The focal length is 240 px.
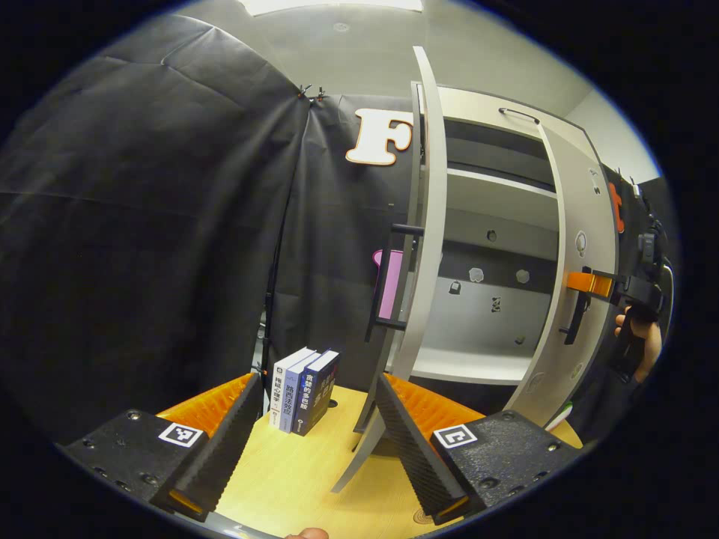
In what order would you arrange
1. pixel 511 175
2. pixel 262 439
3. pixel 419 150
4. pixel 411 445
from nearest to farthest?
pixel 411 445
pixel 419 150
pixel 262 439
pixel 511 175

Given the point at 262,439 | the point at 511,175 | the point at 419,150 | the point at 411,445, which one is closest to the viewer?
the point at 411,445

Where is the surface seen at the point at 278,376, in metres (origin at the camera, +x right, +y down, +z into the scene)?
(-0.176, 0.277, 0.470)

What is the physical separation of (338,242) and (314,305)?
0.242 m

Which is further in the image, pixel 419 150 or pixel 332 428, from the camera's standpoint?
pixel 332 428

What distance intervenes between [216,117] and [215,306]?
535 millimetres

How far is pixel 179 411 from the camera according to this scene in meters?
0.067

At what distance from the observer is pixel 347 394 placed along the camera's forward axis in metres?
0.813

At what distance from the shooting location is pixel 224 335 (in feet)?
1.824

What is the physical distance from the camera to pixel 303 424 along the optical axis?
1.685 feet

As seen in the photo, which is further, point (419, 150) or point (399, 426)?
point (419, 150)

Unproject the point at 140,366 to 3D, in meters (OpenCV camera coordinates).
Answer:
(-0.462, 0.244, 0.311)

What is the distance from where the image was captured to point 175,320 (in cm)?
40.6

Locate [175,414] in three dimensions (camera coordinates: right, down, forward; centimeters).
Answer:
(-7.8, 7.5, 6.3)

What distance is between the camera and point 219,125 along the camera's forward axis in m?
0.381

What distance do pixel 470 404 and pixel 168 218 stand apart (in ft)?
3.110

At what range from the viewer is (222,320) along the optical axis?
547mm

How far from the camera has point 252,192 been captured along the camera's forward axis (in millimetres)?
555

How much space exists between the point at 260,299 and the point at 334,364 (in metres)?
0.295

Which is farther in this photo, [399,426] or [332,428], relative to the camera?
[332,428]

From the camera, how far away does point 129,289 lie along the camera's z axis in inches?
11.49

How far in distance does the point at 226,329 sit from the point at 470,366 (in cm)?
61.9

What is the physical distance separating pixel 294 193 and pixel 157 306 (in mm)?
539
